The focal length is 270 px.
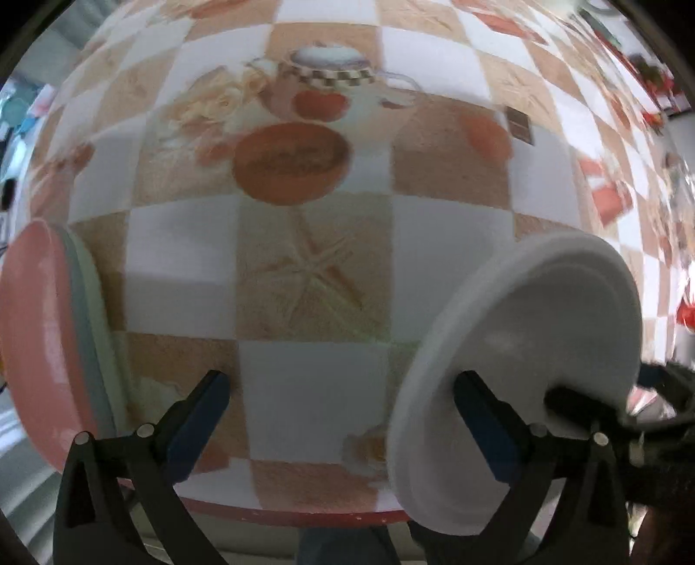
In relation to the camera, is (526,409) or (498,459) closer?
(498,459)

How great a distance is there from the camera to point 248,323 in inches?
3.91

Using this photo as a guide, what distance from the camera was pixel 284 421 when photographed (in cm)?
10.3

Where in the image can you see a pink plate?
[39,339]

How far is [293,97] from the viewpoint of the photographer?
0.094m

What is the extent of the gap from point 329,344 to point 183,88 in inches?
5.81

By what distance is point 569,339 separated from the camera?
0.113 m

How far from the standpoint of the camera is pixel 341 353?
0.336 feet

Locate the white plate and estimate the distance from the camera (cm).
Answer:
(521,347), 11.3 cm

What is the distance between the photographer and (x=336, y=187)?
0.321ft

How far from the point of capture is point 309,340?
0.101m

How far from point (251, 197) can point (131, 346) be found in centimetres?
9.0

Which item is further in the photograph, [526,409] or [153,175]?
[526,409]

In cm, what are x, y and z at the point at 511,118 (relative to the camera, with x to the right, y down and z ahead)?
(9.2, -9.5, 10.0)

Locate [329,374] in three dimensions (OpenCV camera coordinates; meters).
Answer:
(-0.005, 0.032, 0.103)

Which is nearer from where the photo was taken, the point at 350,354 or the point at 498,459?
the point at 498,459

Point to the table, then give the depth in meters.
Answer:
[317,369], 0.102 meters

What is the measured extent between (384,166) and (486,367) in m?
0.102

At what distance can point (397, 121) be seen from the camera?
0.318ft

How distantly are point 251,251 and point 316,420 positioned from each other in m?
0.074
